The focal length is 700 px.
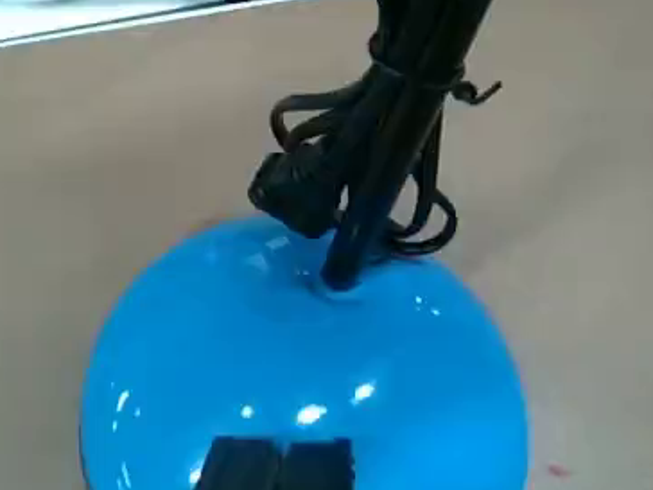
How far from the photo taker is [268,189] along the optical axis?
0.201 metres

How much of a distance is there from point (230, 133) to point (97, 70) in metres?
0.061

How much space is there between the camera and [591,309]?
0.866 ft

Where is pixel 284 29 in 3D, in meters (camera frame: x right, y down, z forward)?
(-0.019, -0.097, 0.315)

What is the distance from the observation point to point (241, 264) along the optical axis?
228 millimetres

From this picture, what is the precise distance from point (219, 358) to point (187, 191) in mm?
74

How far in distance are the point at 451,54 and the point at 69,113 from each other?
176 mm

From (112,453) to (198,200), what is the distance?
0.099 m

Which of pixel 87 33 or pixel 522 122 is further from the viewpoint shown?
pixel 522 122

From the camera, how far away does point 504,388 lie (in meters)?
0.226

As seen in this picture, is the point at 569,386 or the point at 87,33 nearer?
the point at 569,386

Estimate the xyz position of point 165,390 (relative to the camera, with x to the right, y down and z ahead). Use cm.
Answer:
(-4.8, 4.3, 20.5)

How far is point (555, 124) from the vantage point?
1.036 feet

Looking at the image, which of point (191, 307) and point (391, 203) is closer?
point (391, 203)

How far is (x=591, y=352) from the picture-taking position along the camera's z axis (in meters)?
0.253

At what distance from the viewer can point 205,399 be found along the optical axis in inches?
8.13

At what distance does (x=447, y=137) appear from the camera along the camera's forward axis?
0.299m

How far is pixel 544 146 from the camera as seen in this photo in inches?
12.07

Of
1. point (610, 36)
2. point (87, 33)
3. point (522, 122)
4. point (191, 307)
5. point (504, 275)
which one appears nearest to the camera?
point (191, 307)

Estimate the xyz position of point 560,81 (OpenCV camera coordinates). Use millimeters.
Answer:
(112, -78, 333)

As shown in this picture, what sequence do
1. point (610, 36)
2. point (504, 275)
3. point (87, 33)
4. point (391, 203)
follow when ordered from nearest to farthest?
point (391, 203)
point (504, 275)
point (87, 33)
point (610, 36)

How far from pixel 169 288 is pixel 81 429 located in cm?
5.0

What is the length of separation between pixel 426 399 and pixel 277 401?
48 mm
